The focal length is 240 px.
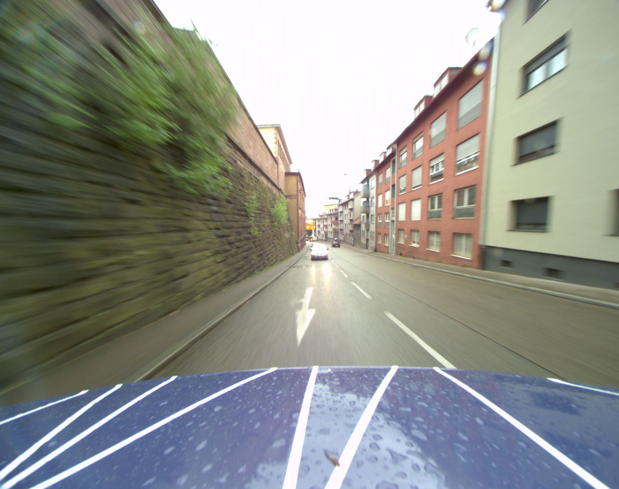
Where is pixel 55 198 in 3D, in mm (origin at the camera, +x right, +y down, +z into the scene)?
(-3484, -624, 3356)

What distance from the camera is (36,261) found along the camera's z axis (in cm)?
298

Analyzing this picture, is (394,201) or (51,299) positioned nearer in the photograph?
(51,299)

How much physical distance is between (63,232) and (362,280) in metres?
9.96

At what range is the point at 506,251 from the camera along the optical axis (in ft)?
34.4

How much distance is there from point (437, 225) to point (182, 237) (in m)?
16.7

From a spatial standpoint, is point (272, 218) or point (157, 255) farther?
point (272, 218)

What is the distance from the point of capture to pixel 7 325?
102 inches

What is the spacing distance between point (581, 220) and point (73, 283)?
12.8 metres

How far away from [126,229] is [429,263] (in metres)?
18.8

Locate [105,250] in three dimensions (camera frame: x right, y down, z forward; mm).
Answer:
(-3310, 104, 3927)

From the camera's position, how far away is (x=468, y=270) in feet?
43.2

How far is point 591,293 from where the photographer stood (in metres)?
7.03

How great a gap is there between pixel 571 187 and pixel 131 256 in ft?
41.7

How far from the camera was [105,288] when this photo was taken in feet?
12.5

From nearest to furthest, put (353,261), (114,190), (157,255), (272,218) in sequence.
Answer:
1. (114,190)
2. (157,255)
3. (272,218)
4. (353,261)

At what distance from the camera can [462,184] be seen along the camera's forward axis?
14008 mm

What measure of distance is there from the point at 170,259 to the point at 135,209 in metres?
1.32

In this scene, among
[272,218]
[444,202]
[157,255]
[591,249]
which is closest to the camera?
[157,255]

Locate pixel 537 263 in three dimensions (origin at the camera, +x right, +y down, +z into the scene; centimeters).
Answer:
(900, 73, 899)

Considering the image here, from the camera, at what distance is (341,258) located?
26.0 m

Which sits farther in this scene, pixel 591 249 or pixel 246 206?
pixel 246 206

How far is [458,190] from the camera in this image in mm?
14399
